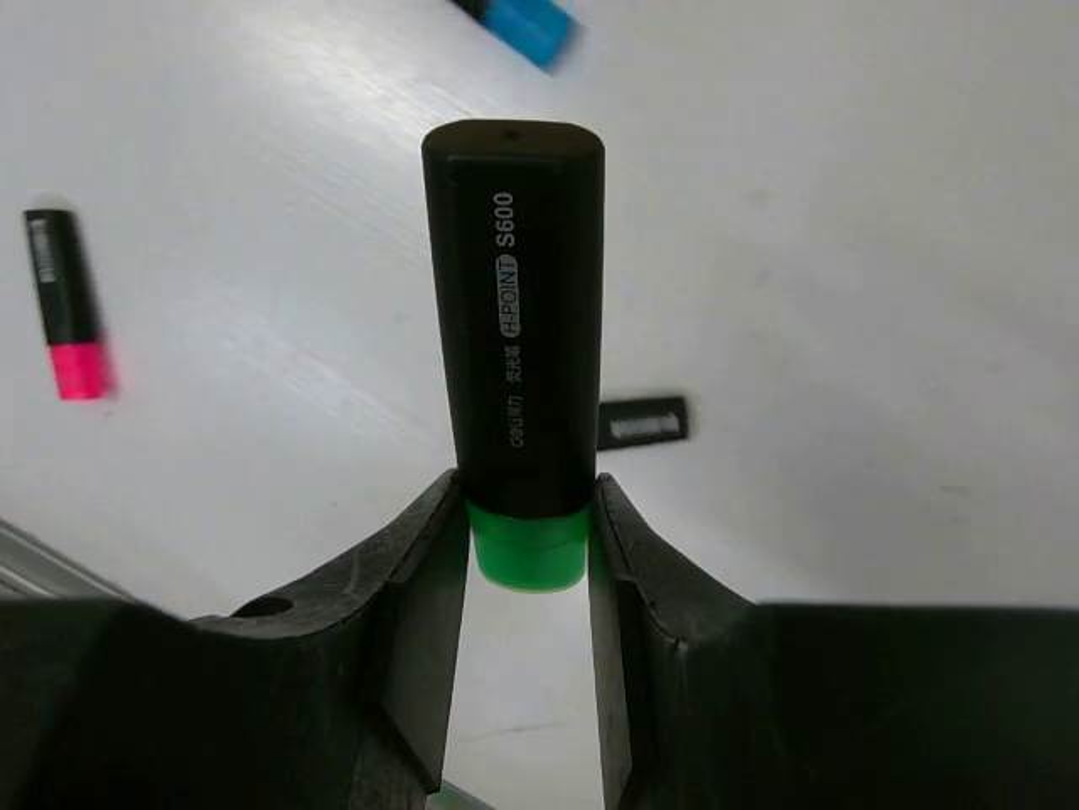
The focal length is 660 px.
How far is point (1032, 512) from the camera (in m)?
0.334
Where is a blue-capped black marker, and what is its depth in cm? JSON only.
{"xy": [533, 26], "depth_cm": 29.1}
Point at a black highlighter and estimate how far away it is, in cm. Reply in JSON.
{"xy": [515, 186], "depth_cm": 9.4}
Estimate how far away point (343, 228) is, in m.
0.342
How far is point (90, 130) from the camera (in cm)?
34.5
